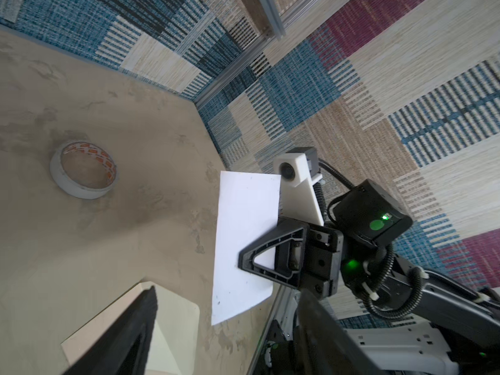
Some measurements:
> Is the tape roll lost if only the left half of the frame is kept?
no
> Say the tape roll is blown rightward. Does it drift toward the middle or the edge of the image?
the middle
